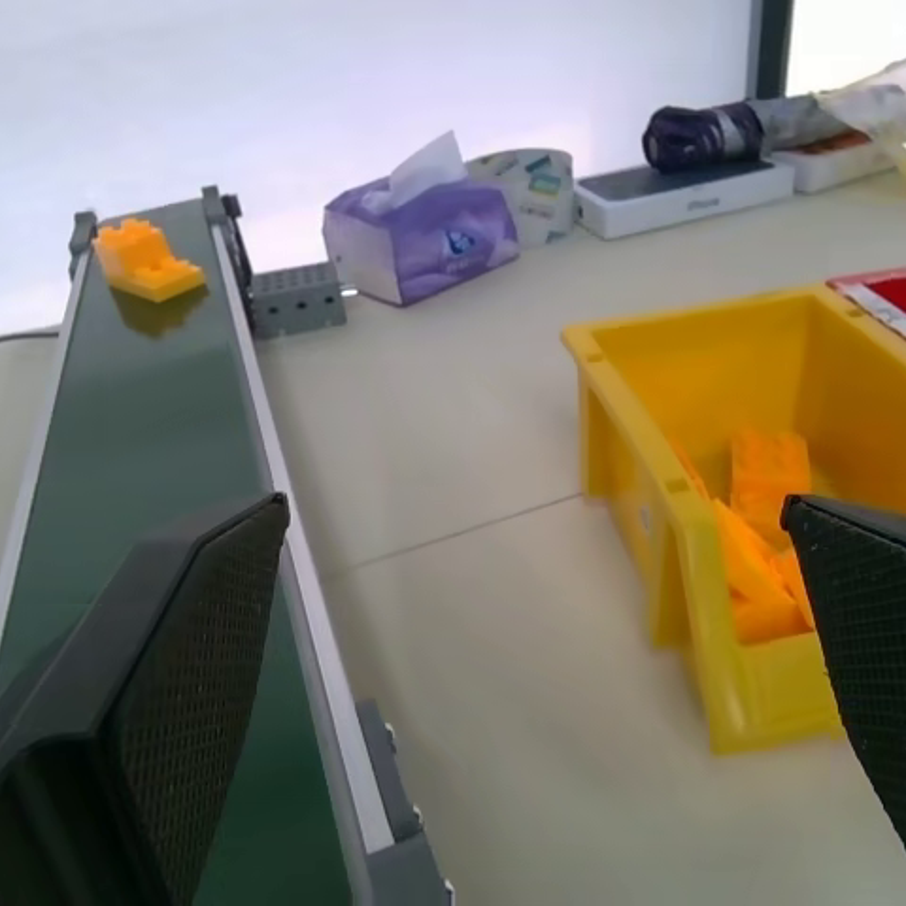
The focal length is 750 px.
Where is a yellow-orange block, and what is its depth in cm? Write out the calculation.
Location: (138, 263)
Edges: (121, 287), (167, 242)
Size in pixels = √((167 − 121)² + (287 − 242)²) = 64 px
Real size ≈ 4.1 cm
Depth = focal length × real size ÷ size in pixels = 750 × 4.1 ÷ 64 = 48.0 cm
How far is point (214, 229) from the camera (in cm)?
54.8
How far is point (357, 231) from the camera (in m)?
0.552
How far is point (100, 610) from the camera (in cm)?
6.7
